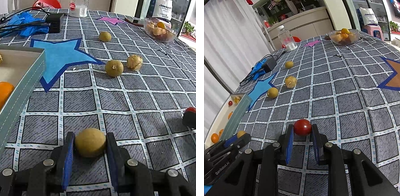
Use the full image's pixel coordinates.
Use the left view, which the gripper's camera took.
Hey, how wide's the yellow-green fruit at (90,142)? (in inches)
1.0 in
So how far away from us is the yellow-green fruit at (90,142) in this picture?
[A] 2.7 in
[B] 4.1 in
B
Depth estimate for the tray at (22,93), please.
[A] 9.5 in
[B] 5.3 in
B
